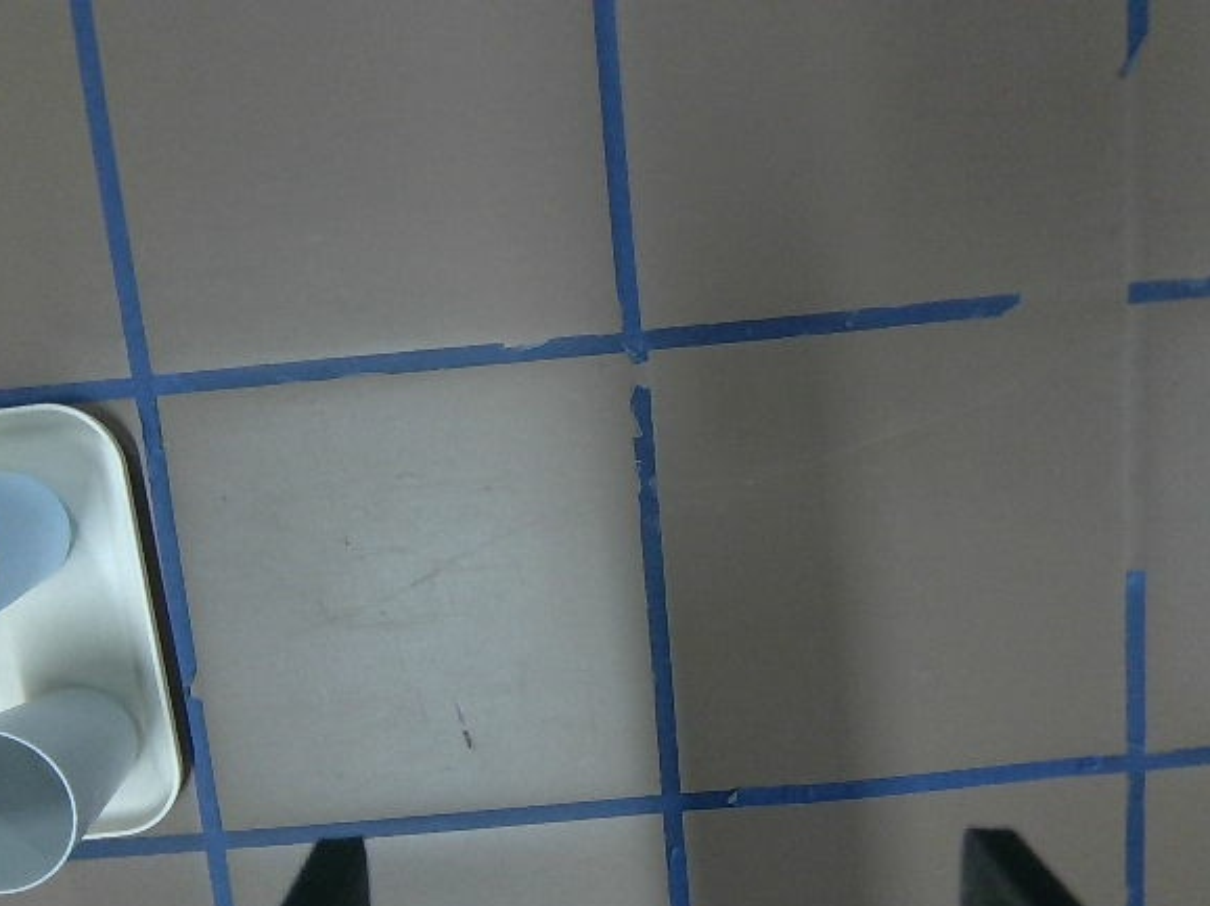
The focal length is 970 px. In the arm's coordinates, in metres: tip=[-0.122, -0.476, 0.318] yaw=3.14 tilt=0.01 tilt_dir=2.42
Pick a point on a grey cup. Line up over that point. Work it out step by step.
Grey cup: pixel (3, 796)
Spot straight below the gripper: (611, 544)
Offset right in the image ≈ -0.298 m
Offset up in the image ≈ -0.112 m
Image right, in the arm's axes = (cos(yaw), sin(yaw)) = (cos(3.14), sin(3.14)) = (-1.000, 0.002)
Image up, in the arm's axes = (-sin(yaw), cos(yaw)) = (-0.002, -1.000)
Move = offset right × image right + offset up × image up = -0.298 × (-1.000, 0.002) + (-0.112) × (-0.002, -1.000) = (0.298, 0.111) m
Goal = tip + move = (-0.122, -0.476) + (0.298, 0.111) = (0.176, -0.365) m
Distance to move = √(0.298² + 0.111²) = 0.318 m
Lined up already (within 0.02 m)? 0.318 ≥ 0.02, so no
